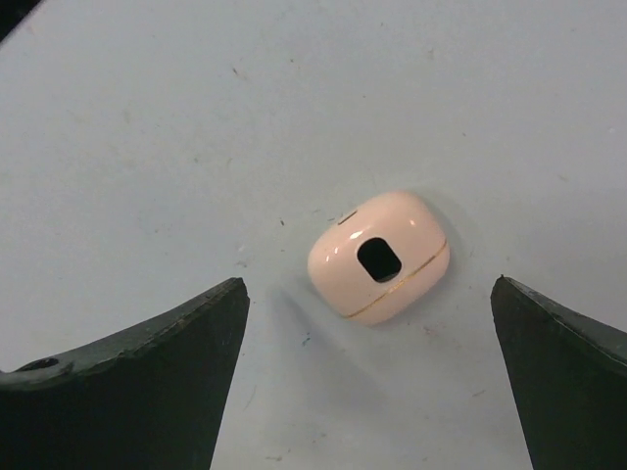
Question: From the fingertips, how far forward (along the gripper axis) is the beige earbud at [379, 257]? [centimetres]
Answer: 1.5 centimetres.

